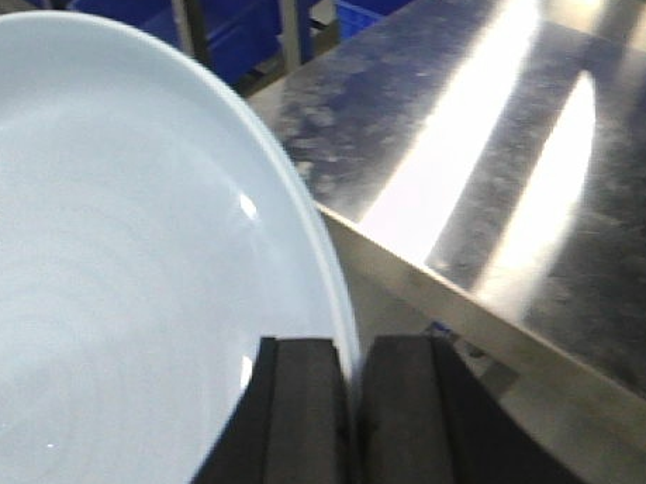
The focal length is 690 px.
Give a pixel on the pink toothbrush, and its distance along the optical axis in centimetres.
No pink toothbrush in view, so I can't say.

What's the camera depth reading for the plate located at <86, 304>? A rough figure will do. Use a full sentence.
The camera is separated from the plate located at <86, 304> by 18cm.

